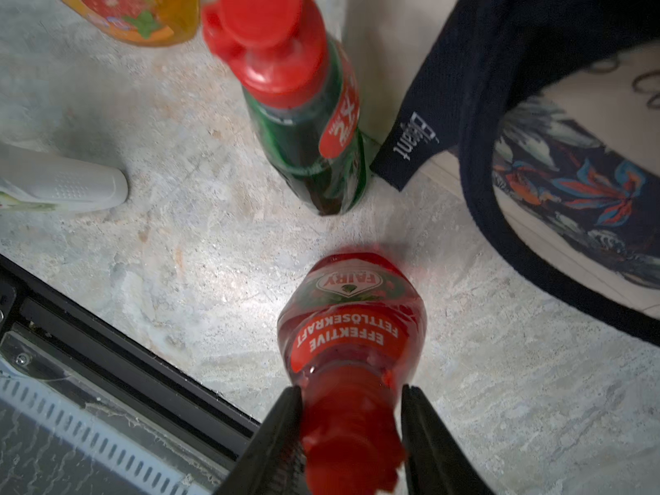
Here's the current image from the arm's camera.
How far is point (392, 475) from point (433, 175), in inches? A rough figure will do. 9 in
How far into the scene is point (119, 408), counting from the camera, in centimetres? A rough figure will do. 31 cm
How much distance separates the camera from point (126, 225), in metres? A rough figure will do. 0.30 m
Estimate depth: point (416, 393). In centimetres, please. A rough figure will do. 9 cm
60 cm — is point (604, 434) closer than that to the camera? yep
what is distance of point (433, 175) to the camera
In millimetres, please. 254 mm
